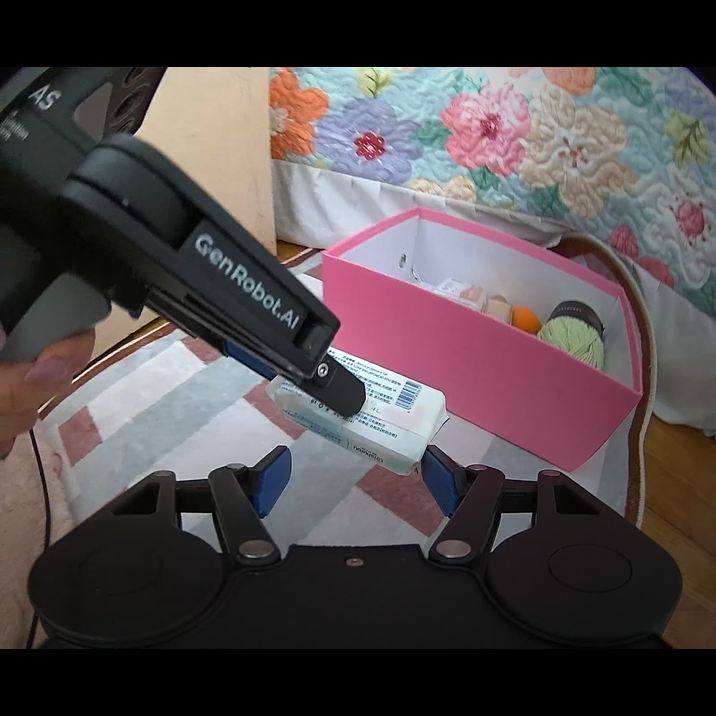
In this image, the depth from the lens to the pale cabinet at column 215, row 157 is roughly 33.4 centimeters.
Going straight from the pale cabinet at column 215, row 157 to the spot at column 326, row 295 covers 26.0 centimeters.
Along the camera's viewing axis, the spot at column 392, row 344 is 29.1 centimeters out.
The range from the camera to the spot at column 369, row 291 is 26.8 centimeters.
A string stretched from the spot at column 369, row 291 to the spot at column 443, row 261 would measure 20.8 centimeters.
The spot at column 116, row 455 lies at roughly 24.3 centimeters from the camera.
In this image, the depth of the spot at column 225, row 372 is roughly 32.3 centimeters.
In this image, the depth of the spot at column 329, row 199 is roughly 47.9 centimeters.
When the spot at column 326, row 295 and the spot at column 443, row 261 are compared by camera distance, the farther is the spot at column 443, row 261.
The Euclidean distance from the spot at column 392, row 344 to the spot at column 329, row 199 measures 32.5 centimeters.
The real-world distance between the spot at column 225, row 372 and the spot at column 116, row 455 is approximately 14.1 centimeters.
